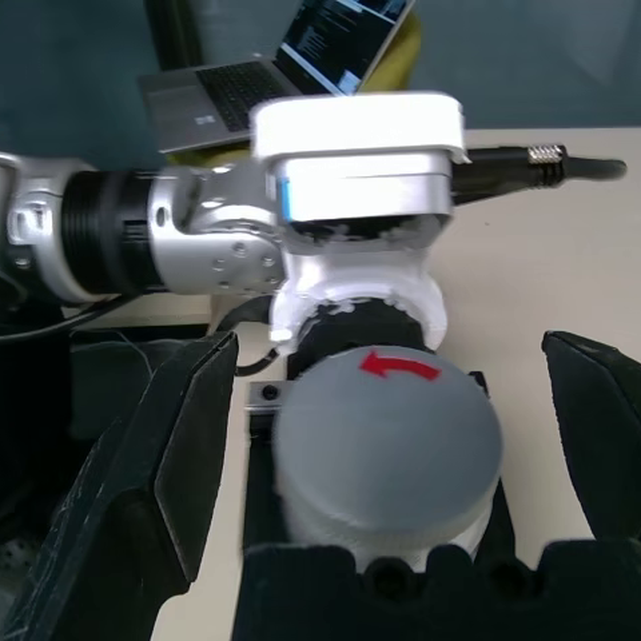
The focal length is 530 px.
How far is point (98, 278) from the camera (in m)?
0.24
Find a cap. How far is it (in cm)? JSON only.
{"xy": [389, 434], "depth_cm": 11.2}
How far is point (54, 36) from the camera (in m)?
0.92
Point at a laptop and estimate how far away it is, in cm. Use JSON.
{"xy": [318, 52], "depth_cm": 67.8}
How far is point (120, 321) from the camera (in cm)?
121.8
